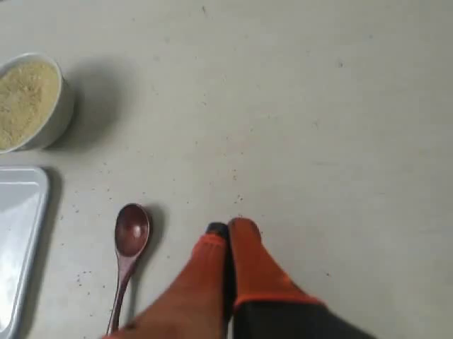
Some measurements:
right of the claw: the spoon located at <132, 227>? No
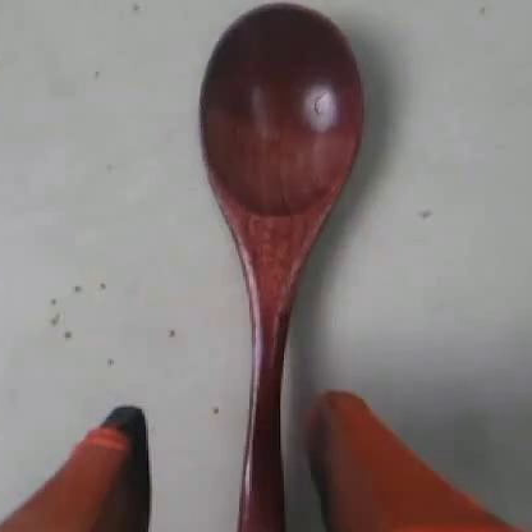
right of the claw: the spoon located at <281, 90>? Yes
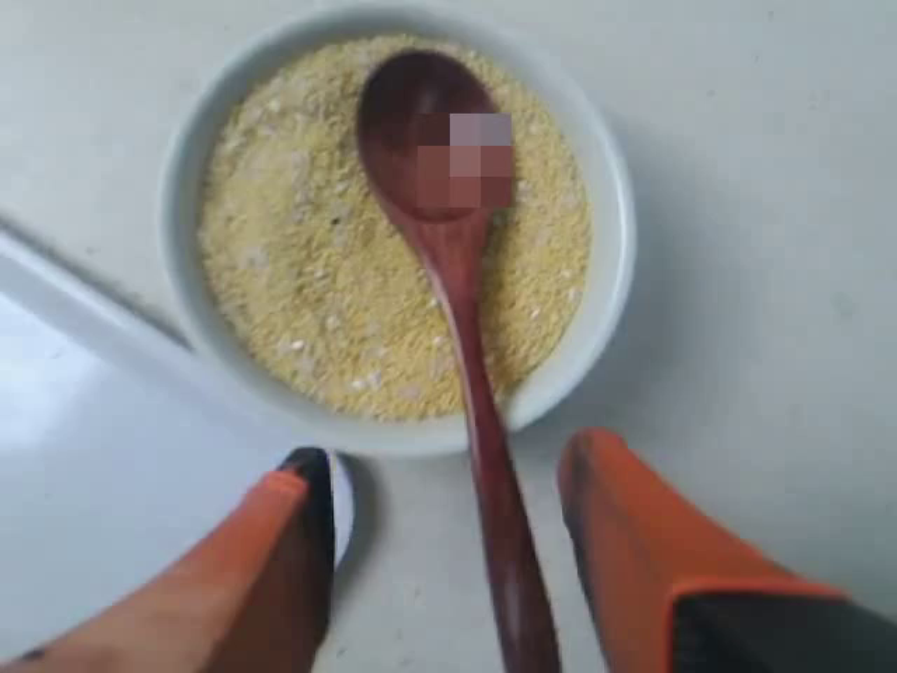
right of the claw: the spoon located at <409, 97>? No
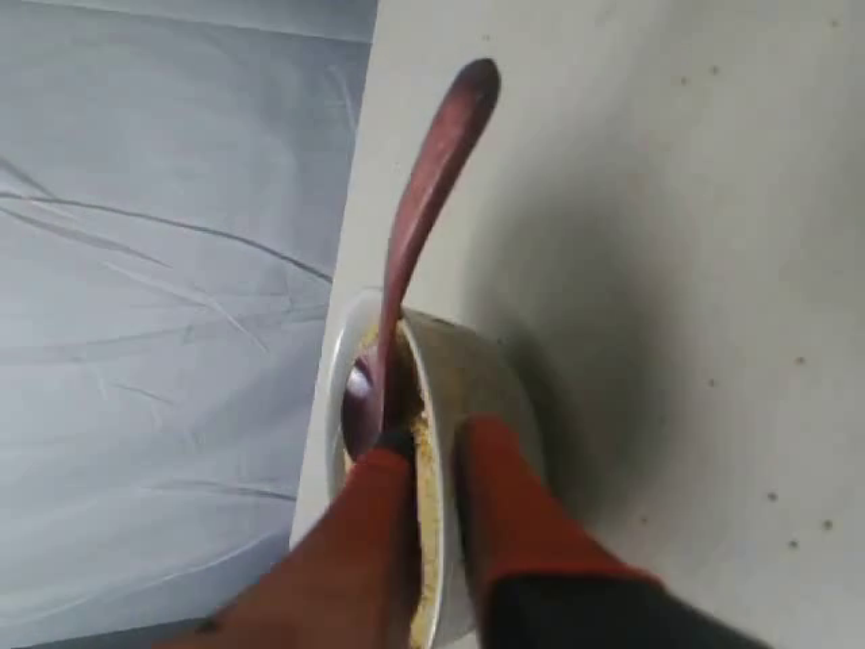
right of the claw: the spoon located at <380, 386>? No
